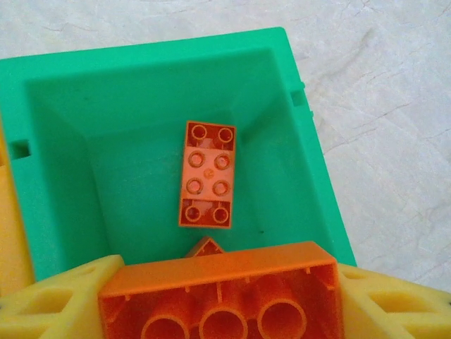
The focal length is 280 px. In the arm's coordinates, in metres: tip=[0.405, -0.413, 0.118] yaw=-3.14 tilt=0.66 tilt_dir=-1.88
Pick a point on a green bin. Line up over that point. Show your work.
Green bin: at (141, 60)
Where the gripper would land: (223, 275)
Error right in the picture ≈ -0.031 m
Error up in the picture ≈ 0.081 m
Picture right, in the arm's axes = (cos(yaw), sin(yaw)) = (cos(-3.14), sin(-3.14)) = (-1.000, -0.002)
Picture up, in the arm's axes = (-sin(yaw), cos(yaw)) = (0.002, -1.000)
Move = error right × picture right + error up × picture up = -0.031 × (-1.000, -0.002) + 0.081 × (0.002, -1.000) = (0.031, -0.081) m
Target = tip + move = (0.405, -0.413) + (0.031, -0.081) = (0.436, -0.494) m
Length of the move = √(0.031² + (-0.081)²) = 0.087 m
Lined up before the move (within 0.02 m)? 0.087 ≥ 0.02, so no
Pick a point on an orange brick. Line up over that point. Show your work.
Orange brick: at (219, 272)
Where the gripper would land: (223, 275)
Error right in the picture ≈ -0.007 m
Error up in the picture ≈ 0.005 m
Picture right, in the arm's axes = (cos(yaw), sin(yaw)) = (cos(-3.14), sin(-3.14)) = (-1.000, -0.002)
Picture up, in the arm's axes = (-sin(yaw), cos(yaw)) = (0.002, -1.000)
Move = error right × picture right + error up × picture up = -0.007 × (-1.000, -0.002) + 0.005 × (0.002, -1.000) = (0.007, -0.005) m
Target = tip + move = (0.405, -0.413) + (0.007, -0.005) = (0.412, -0.418) m
Length of the move = √(0.007² + (-0.005)²) = 0.009 m
Lined up before the move (within 0.02 m)? 0.009 < 0.02, so yes
